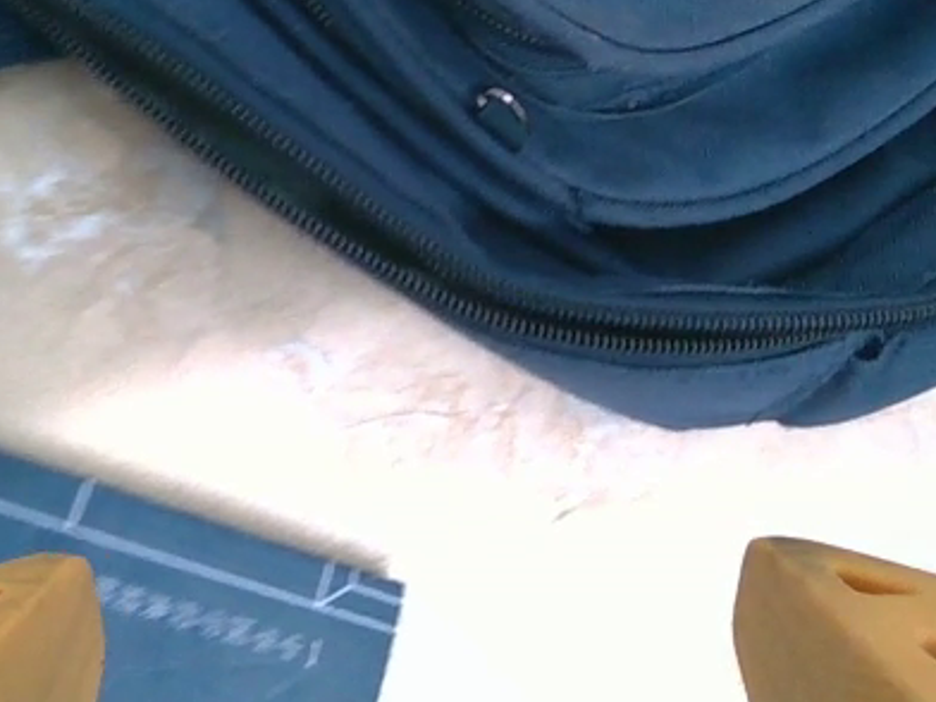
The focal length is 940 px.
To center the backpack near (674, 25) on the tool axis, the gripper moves 2 inches to the right and 1 inch up.
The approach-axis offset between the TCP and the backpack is 4 inches.
